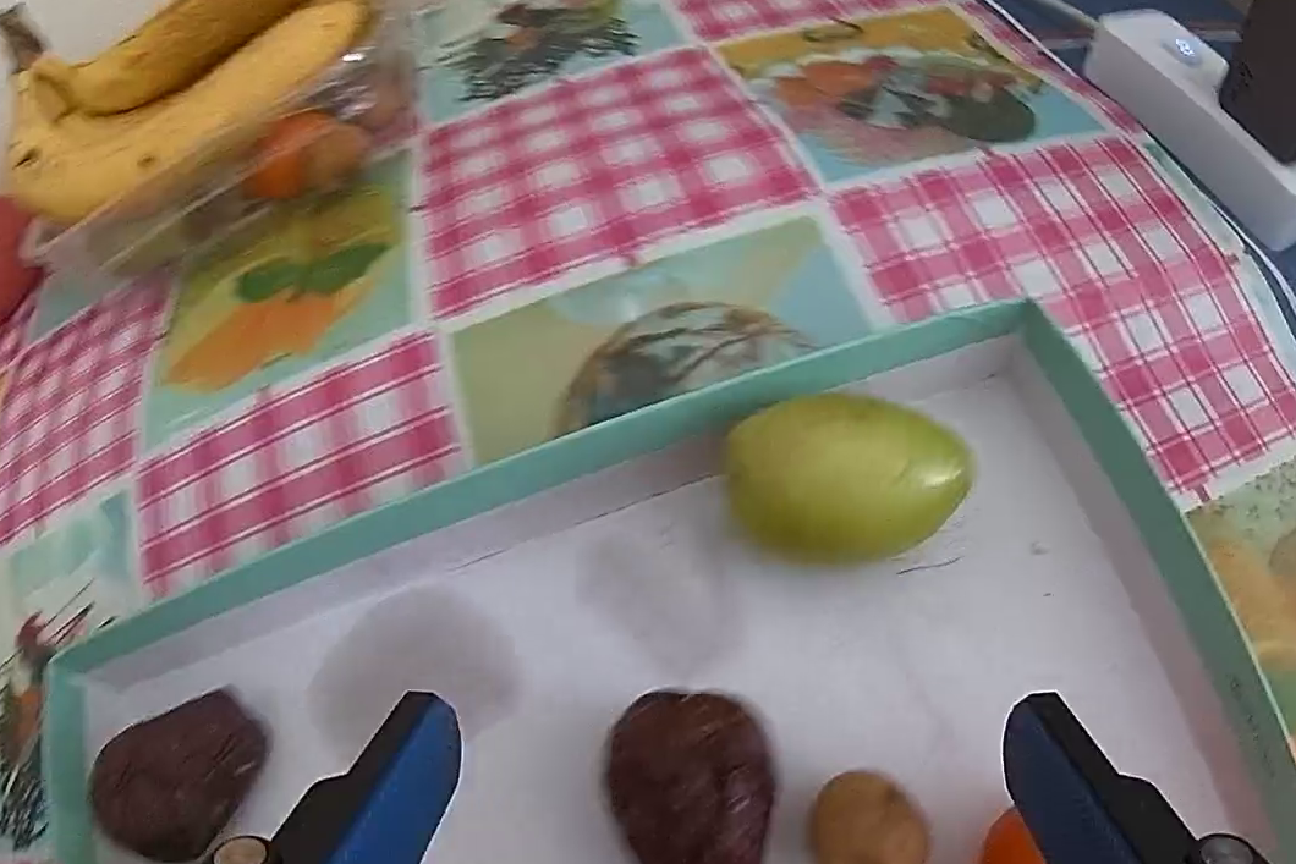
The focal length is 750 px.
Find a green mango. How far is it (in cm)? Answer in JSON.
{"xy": [835, 477], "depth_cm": 14.5}
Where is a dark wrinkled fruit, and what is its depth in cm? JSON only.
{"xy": [692, 786], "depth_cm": 12.3}
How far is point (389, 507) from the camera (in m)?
0.151
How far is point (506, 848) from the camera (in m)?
0.144
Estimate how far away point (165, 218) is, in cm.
20.2
